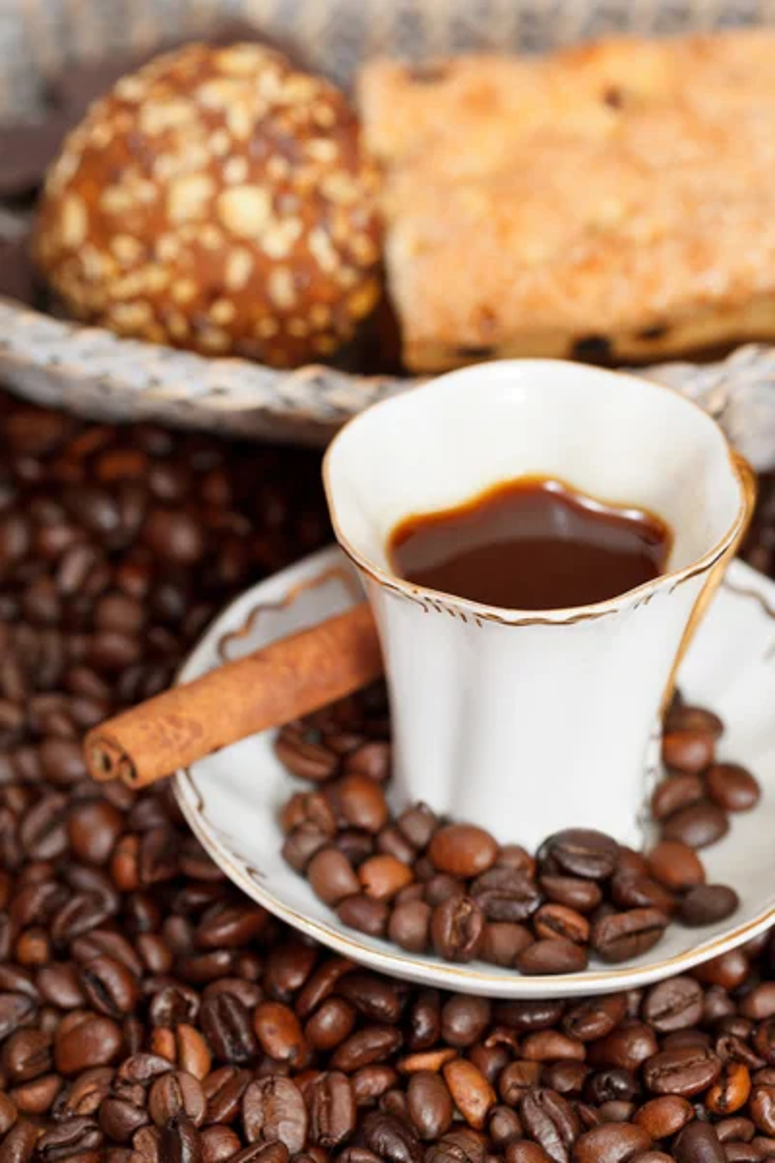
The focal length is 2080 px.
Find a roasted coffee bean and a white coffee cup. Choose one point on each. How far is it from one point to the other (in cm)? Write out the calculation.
Roasted coffee bean: pixel (626, 933), depth ≈ 29.1 cm
White coffee cup: pixel (549, 667), depth ≈ 28.2 cm
Offset across the image ≈ 3.9 cm
Depth offset = 29.1 − 28.2 = 0.9 cm
Distance = √(offset across the image² + depth offset²) = √(3.9² + 0.9²) = 4.0 cm
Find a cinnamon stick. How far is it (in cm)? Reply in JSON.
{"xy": [237, 700], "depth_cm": 31.0}
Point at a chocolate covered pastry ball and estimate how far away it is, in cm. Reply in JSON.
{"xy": [217, 208], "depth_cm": 37.1}
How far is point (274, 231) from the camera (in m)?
0.372
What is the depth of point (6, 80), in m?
0.463
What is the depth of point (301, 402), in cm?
35.0
